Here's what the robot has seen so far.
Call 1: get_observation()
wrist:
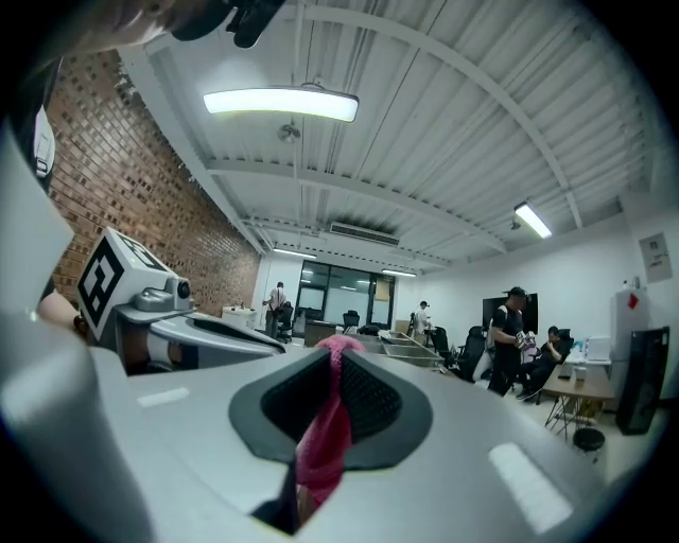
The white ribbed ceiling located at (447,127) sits 1.3 m from the camera.
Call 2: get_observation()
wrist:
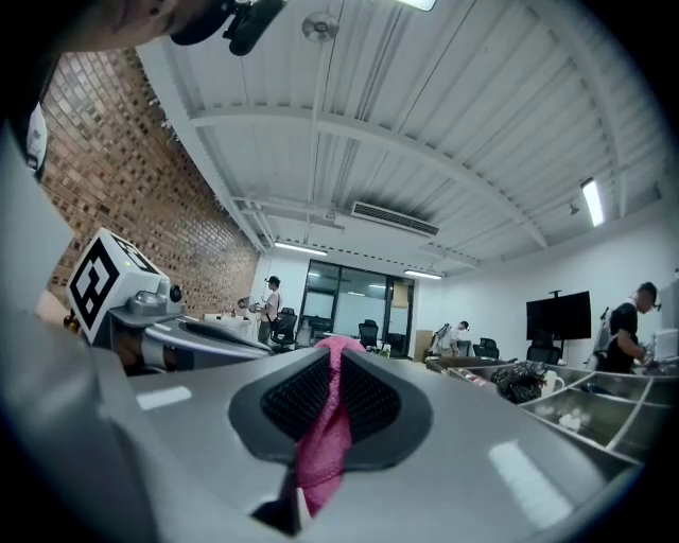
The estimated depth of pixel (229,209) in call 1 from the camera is 2.9 m.
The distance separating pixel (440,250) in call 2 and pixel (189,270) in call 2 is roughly 4.9 m.
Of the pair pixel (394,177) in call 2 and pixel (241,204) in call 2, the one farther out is pixel (241,204) in call 2.
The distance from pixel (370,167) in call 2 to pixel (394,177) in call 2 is 0.4 m.
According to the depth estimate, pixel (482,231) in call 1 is 2.6 m from the camera.
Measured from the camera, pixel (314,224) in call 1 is 3.5 m away.
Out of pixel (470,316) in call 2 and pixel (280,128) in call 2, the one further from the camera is pixel (470,316) in call 2.
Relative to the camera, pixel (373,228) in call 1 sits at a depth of 3.3 m.
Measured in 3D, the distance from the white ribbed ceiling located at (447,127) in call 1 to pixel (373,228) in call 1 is 2.2 m.
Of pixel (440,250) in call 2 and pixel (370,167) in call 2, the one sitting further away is pixel (440,250) in call 2.
